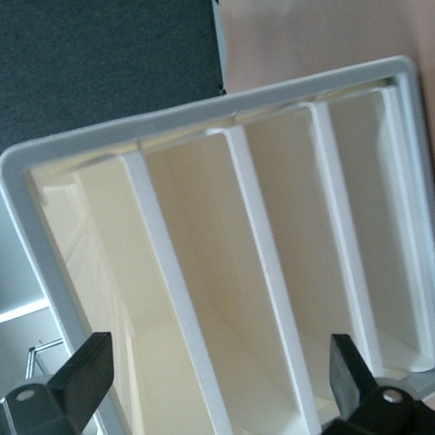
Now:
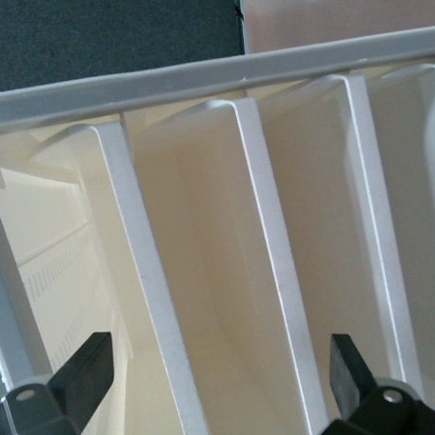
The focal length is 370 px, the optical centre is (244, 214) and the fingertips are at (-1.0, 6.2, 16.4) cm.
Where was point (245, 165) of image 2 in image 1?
[234, 176]
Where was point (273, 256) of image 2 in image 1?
[261, 247]
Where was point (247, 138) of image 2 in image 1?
[238, 157]
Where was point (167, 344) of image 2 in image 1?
[184, 317]
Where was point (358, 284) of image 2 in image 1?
[326, 262]
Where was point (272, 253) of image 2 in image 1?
[260, 245]
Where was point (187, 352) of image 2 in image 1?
[198, 322]
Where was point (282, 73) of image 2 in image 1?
[262, 105]
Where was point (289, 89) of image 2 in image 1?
[268, 115]
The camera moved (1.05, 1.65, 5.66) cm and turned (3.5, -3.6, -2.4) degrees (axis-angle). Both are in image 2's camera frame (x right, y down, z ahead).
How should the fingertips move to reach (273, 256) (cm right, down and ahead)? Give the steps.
Match in image 1: (261, 247)
Lens distortion: small
Without the rotation = (261, 247) rotated by (-3.5, 3.6, 2.4) degrees = (283, 271)
Disparity in y = 271 - 256 = 15 px
Pixels from centre = 271 - 214 = 57 px
Depth = (focal length * move down - pixels from centre * move ahead) / disparity = (370 * 1.65 - 57 * 5.66) / 15 = (610.5 - 322.62) / 15 = 287.88 / 15 = 19.2 cm
Right of the camera = (x - centre x) * depth / focal length = (273 - 244) * 19.2 / 370 = 1.5 cm
Down from the camera = (y - centre y) * depth / focal length = (256 - 214) * 19.2 / 370 = 2.2 cm
Offset = (right, down, depth) - fingertips = (1.5, 2.2, 19.2) - (-1.0, 6.2, 16.4) = (2.5, -4.0, 2.8) cm
If I closed now, would that point be between the fingertips? no
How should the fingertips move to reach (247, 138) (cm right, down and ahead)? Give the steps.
Match in image 1: (238, 157)
Lens distortion: small
Without the rotation = (238, 157) rotated by (-3.5, 3.6, 2.4) degrees = (263, 180)
Disparity in y = 180 - 138 = 42 px
Pixels from centre = 180 - 214 = -34 px
Depth = (focal length * move down - pixels from centre * move ahead) / disparity = (370 * 1.65 - (-34) * 5.66) / 42 = (610.5 - (-192.44)) / 42 = 802.94 / 42 = 19.1 cm
Right of the camera = (x - centre x) * depth / focal length = (247 - 244) * 19.1 / 370 = 0.2 cm
Down from the camera = (y - centre y) * depth / focal length = (138 - 214) * 19.1 / 370 = -3.9 cm
Offset = (right, down, depth) - fingertips = (0.2, -3.9, 19.1) - (-1.0, 6.2, 16.4) = (1.2, -10.1, 2.7) cm
If I closed now, would that point be between the fingertips? no
